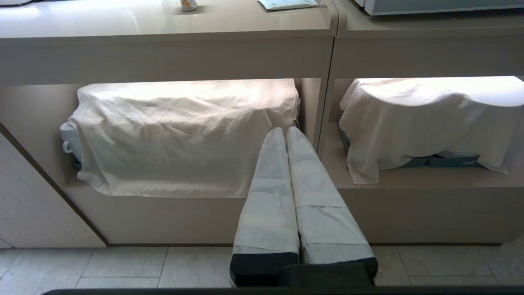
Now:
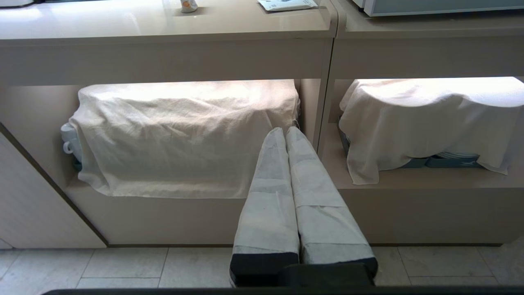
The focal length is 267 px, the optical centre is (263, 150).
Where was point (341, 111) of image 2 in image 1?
[341, 110]
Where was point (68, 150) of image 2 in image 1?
[67, 149]
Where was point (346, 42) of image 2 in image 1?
[347, 41]
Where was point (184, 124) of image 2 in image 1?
[183, 123]
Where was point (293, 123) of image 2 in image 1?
[293, 123]
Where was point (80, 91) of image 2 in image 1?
[79, 90]
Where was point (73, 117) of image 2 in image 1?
[73, 116]
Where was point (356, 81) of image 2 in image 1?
[356, 80]
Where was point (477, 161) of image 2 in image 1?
[477, 161]
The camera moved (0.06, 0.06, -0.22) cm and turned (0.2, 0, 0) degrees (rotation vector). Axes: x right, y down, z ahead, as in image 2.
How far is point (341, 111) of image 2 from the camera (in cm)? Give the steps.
In image 1: (341, 110)
Lens distortion: small
Without the rotation = (341, 110) rotated by (-0.2, 0, 0) degrees = (341, 111)
Parallax in x = 341 - 341 = 0 px, too small to triangulate
Depth by eye: about 102.0 cm
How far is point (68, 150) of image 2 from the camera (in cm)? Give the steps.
In image 1: (67, 149)
Lens distortion: small
Without the rotation = (67, 149) rotated by (-0.2, 0, 0) degrees = (67, 150)
Parallax in x = 67 - 68 = -1 px, too small to triangulate
Depth by eye: about 84.6 cm
